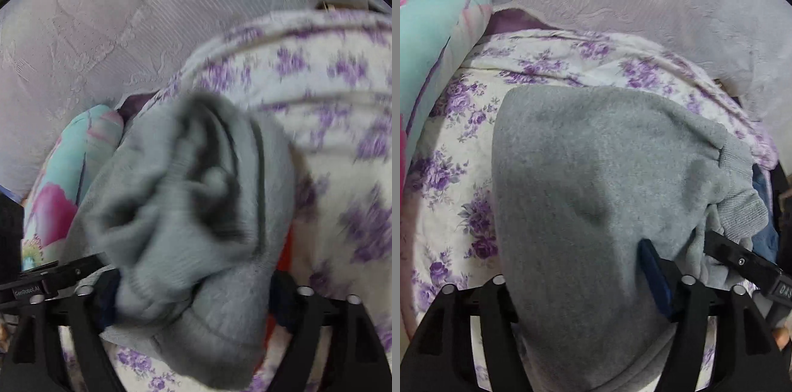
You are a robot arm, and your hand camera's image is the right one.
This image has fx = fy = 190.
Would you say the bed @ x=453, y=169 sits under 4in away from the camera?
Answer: Nope.
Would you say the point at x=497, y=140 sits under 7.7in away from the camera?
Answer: Yep.
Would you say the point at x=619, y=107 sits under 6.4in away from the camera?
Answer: Yep.
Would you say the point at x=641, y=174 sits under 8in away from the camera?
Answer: Yep.
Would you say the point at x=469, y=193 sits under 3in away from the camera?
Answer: Nope.
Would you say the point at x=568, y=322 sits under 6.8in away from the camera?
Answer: Yep.
